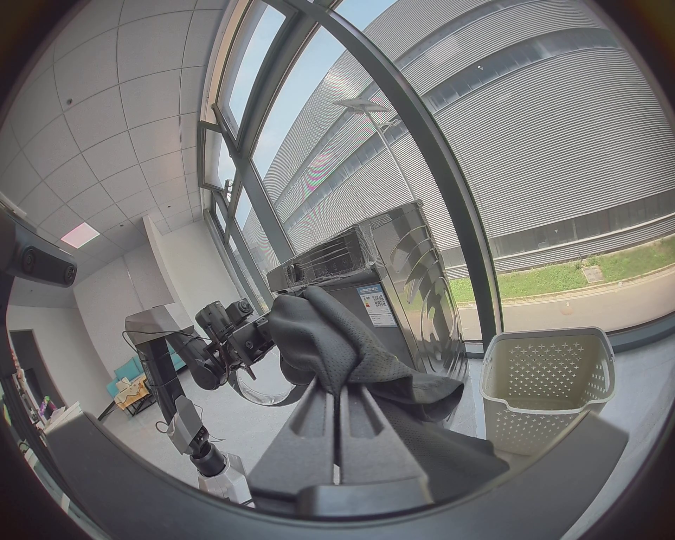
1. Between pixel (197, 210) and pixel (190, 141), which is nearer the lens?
The closer one is pixel (190, 141).
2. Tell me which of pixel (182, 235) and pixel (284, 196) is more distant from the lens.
That's pixel (182, 235).
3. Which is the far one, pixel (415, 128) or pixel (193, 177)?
Pixel (193, 177) sits farther back.
